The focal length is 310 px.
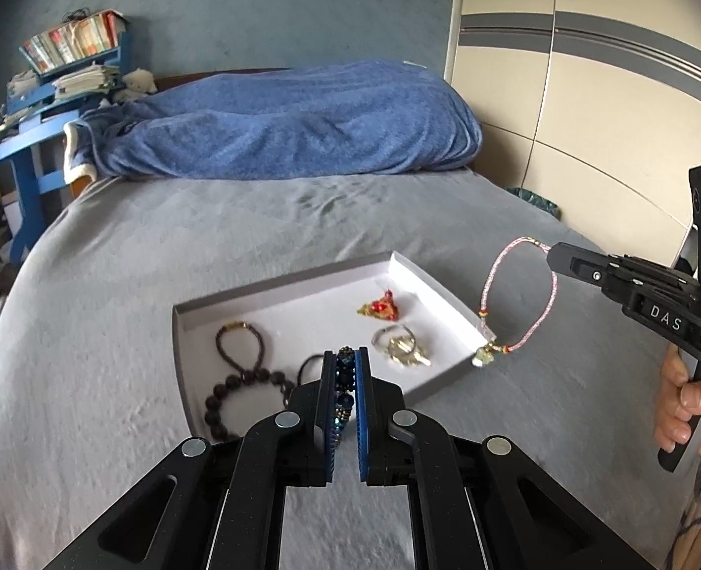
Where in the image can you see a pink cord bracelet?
[490,289]

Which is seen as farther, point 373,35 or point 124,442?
point 373,35

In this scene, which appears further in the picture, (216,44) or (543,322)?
(216,44)

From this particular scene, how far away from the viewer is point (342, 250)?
1.574 feet

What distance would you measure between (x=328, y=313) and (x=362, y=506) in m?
0.218

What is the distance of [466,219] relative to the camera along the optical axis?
25.64 inches

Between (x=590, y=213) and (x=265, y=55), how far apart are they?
1755 mm

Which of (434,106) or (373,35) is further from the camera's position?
(373,35)

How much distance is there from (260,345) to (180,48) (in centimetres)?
163.1

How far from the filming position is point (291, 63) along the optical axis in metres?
1.289

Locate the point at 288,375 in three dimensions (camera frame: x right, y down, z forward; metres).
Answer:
(-0.058, 0.085, 0.276)

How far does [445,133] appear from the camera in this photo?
86.5 centimetres

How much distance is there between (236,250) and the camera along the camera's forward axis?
445 mm

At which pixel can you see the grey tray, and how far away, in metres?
(183,353), 0.261 metres

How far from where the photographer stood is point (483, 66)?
1348mm

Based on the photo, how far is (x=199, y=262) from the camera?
1.359 feet

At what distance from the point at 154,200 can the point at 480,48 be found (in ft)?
6.237

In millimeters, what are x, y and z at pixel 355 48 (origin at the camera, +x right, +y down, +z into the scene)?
(35, -1340, 1351)

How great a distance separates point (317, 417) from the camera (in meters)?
0.080
